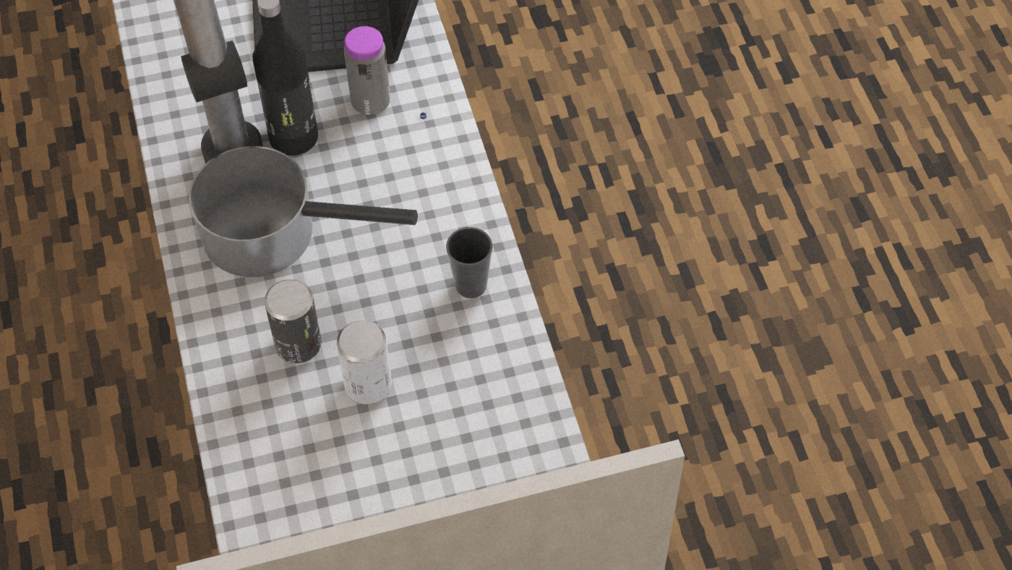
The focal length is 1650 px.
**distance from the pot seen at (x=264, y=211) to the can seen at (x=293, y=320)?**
0.29m

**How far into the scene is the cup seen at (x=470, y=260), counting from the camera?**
2.38m

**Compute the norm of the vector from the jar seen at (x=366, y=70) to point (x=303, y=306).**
0.43m

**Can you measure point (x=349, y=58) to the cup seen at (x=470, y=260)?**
0.36m

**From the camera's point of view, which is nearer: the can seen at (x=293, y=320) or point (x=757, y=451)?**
The can seen at (x=293, y=320)

